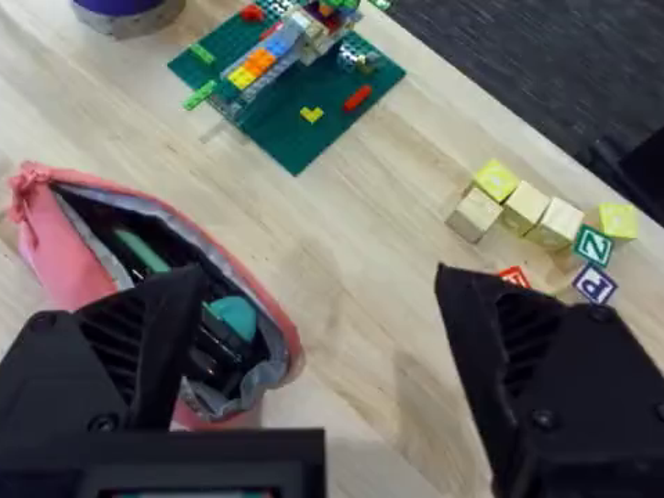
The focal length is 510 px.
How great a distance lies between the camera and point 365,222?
432 millimetres

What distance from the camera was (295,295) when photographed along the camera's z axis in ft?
1.31

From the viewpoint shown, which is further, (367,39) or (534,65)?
(534,65)

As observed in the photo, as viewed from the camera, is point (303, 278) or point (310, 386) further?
point (303, 278)

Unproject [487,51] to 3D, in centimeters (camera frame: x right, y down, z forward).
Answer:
(50.9, -64.8, 166.5)

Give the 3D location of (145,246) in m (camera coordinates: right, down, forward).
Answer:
(-0.132, -0.001, 0.354)

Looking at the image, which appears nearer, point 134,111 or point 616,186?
point 134,111

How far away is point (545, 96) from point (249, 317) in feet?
5.15

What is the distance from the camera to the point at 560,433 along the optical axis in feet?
0.35

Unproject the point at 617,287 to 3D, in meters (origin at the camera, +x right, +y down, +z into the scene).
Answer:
(0.245, 0.033, 0.442)

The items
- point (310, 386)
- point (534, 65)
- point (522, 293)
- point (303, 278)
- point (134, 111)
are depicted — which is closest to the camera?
point (522, 293)

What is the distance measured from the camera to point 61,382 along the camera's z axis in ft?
0.38

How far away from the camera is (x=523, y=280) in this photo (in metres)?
0.40

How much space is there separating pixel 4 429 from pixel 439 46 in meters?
1.74

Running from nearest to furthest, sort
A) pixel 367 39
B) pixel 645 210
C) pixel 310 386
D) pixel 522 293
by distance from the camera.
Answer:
pixel 522 293 < pixel 310 386 < pixel 367 39 < pixel 645 210

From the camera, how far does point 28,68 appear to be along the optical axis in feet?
1.44

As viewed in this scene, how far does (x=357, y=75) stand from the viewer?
479 mm

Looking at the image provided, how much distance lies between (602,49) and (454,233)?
167.3cm

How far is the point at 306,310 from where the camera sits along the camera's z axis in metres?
0.40

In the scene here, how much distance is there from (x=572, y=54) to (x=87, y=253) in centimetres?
182.5

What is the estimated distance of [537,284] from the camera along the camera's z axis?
43.4 cm

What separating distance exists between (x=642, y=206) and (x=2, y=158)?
1541mm

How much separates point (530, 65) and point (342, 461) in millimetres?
1639
